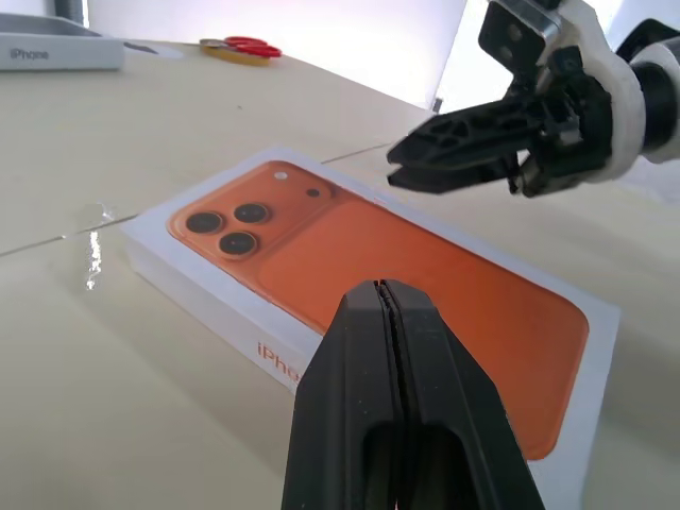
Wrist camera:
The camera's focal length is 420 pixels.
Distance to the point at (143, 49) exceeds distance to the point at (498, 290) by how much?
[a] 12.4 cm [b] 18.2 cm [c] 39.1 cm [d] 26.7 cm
[c] 39.1 cm
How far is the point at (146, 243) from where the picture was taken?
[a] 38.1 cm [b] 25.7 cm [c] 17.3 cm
[c] 17.3 cm
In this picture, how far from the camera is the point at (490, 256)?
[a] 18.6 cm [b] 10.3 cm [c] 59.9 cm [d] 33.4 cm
[a] 18.6 cm
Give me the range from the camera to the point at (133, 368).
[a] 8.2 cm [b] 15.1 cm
[b] 15.1 cm
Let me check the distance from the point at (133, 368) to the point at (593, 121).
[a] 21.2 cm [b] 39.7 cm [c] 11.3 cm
[a] 21.2 cm
